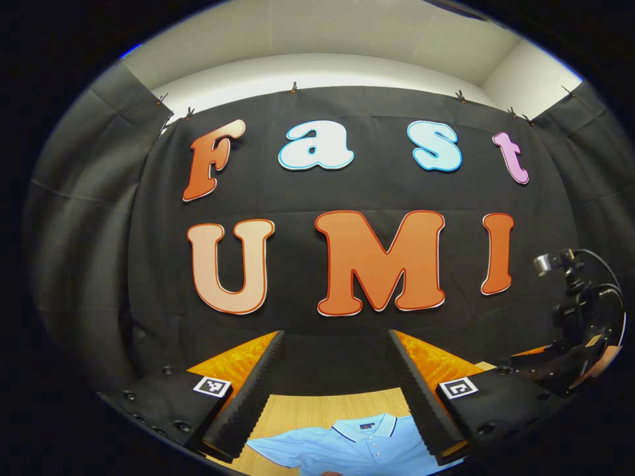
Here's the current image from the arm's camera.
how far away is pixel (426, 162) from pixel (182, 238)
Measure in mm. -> 892 millimeters
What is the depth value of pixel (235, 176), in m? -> The camera is 0.650 meters from pixel (235, 176).
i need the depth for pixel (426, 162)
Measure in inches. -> It's roughly 23.2 inches from the lens.
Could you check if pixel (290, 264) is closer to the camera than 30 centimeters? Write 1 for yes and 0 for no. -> 0
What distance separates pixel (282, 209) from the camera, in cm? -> The depth is 62.0 centimeters.
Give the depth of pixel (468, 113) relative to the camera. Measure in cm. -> It's about 58.6 centimeters away.
